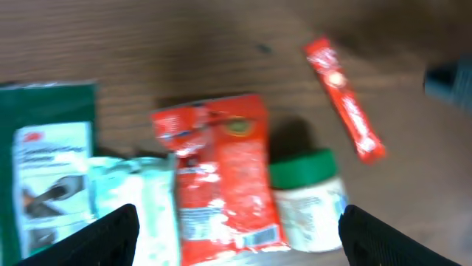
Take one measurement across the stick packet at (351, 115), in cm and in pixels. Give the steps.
Physical span ≈ 15.9 cm
Opposite edges: (314, 41), (375, 160)
Span in pixels = sqrt((375 - 314)^2 + (160 - 41)^2) = 134 px
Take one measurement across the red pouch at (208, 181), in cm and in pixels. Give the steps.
Physical span ≈ 9.2 cm
Opposite edges: (174, 188), (267, 170)
Span in pixels = sqrt((267 - 174)^2 + (188 - 170)^2) = 95 px
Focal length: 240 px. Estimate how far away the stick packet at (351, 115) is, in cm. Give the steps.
Depth = focal length * physical span / span in pixels = 240 * 15.9 / 134 = 28.5 cm
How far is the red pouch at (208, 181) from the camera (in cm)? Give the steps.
Depth = focal length * physical span / span in pixels = 240 * 9.2 / 95 = 23.2 cm
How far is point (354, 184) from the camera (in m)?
0.282
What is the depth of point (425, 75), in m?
0.150
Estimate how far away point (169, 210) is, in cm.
22.7
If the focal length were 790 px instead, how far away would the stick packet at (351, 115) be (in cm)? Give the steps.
Depth = focal length * physical span / span in pixels = 790 * 15.9 / 134 = 93.7 cm
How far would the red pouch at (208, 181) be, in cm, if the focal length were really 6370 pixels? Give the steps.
Depth = focal length * physical span / span in pixels = 6370 * 9.2 / 95 = 616.9 cm
